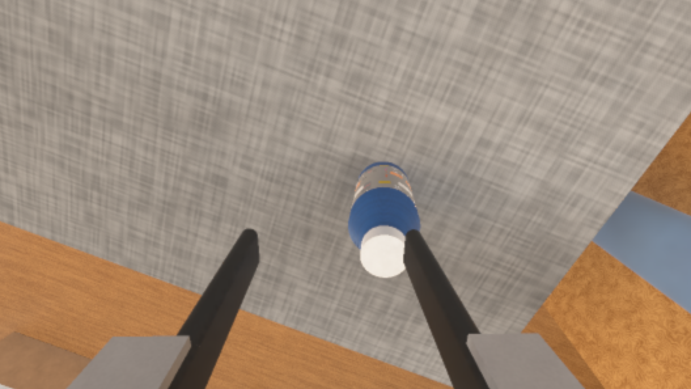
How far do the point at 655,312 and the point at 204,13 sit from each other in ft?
2.49

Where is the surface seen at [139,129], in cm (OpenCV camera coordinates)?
(-21.9, -6.9, 32.5)

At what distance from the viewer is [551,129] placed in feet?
0.92

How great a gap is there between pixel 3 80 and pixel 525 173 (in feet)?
1.79

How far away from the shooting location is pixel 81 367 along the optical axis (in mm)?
1782

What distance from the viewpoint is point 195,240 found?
365mm

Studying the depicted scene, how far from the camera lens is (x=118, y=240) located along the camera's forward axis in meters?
0.38

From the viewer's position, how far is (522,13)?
0.26 meters

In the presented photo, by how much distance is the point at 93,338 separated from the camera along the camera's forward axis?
1779 mm

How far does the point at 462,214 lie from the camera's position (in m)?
0.32

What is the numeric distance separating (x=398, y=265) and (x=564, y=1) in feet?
0.83

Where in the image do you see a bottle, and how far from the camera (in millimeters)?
[382,218], 203 millimeters

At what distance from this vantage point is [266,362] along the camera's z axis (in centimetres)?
169.2

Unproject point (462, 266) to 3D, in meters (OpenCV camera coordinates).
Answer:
(0.131, 0.081, 0.339)

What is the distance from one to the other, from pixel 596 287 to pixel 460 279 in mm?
469
